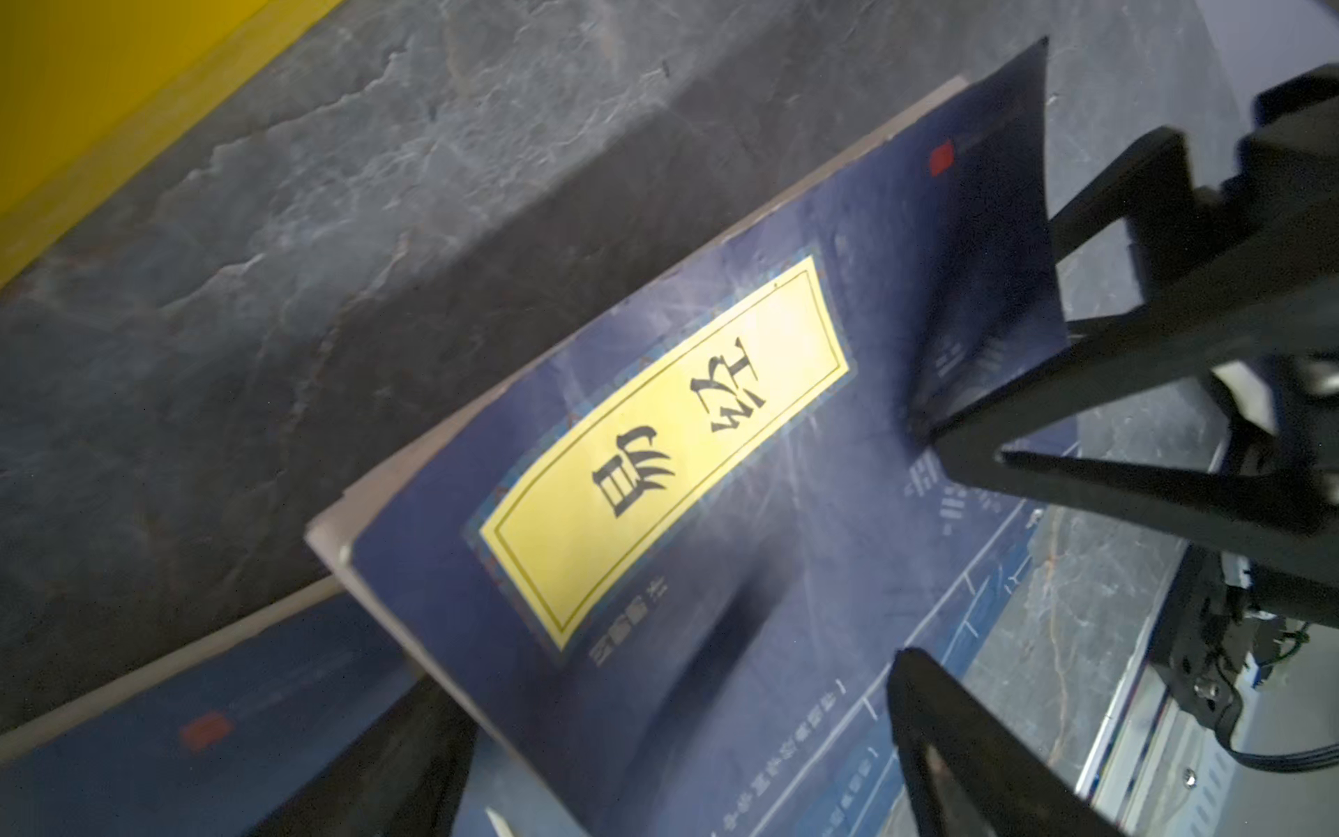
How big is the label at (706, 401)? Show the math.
True size: about 8.7 cm
Edges: (515, 586), (822, 289)
Apparent size = sqrt((822 - 515)^2 + (586 - 289)^2) = 427 px
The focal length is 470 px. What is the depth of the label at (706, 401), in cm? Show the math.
Depth = focal length * true size / apparent size = 470 * 8.7 / 427 = 9.6 cm
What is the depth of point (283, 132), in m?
0.121
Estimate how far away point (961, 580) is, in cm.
15.0
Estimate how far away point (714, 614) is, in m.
0.108
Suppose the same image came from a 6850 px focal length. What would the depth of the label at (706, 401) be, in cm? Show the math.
Depth = focal length * true size / apparent size = 6850 * 8.7 / 427 = 139.6 cm
